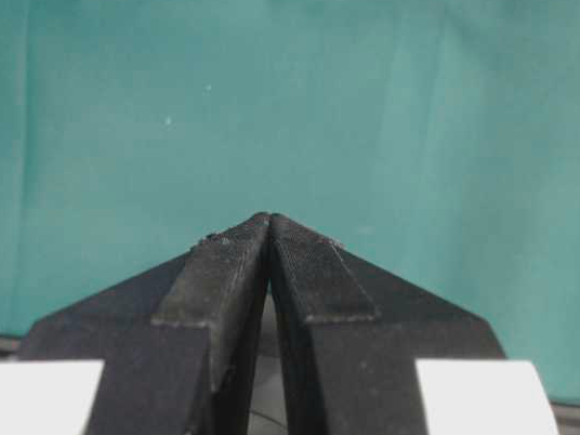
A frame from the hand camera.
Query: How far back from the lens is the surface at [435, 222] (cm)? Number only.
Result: 37.8
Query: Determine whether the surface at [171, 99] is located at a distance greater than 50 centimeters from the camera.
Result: No
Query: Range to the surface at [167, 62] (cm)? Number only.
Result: 35.1
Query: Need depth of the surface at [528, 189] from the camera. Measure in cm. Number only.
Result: 38.3
